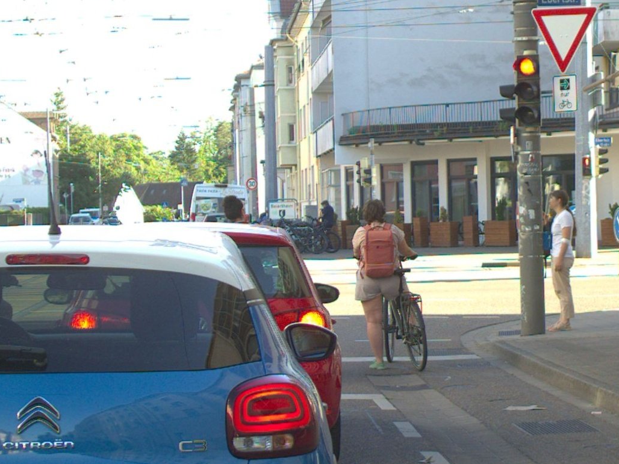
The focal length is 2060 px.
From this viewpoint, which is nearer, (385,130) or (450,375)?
(450,375)

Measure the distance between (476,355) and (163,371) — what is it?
52.7 ft

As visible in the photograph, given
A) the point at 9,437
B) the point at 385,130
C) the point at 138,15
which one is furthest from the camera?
the point at 385,130

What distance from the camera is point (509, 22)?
7409 centimetres

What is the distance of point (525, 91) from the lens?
7416cm

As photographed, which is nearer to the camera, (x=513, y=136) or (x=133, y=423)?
(x=133, y=423)

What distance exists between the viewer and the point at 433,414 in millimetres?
16174

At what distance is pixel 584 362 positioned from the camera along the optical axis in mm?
18588

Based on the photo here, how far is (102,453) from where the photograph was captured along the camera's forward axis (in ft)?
18.3

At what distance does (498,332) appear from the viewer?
25232 millimetres

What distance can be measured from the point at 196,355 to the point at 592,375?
469 inches

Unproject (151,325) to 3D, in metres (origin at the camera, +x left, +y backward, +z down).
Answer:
(0.44, -5.81, 0.26)

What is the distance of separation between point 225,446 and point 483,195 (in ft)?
217

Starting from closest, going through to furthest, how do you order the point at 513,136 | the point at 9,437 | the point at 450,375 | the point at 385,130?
the point at 9,437
the point at 450,375
the point at 513,136
the point at 385,130

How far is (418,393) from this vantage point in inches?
719

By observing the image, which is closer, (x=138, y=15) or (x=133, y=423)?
(x=133, y=423)

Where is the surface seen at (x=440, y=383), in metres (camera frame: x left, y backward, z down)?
(-1.21, -19.05, 1.39)

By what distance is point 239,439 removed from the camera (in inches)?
225

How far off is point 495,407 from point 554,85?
58651 mm

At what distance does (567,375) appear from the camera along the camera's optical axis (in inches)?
716

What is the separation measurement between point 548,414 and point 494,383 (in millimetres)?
3023

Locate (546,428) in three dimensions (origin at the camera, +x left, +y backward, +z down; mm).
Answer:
(-1690, -14695, 1391)

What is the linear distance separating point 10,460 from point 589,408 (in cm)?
1074
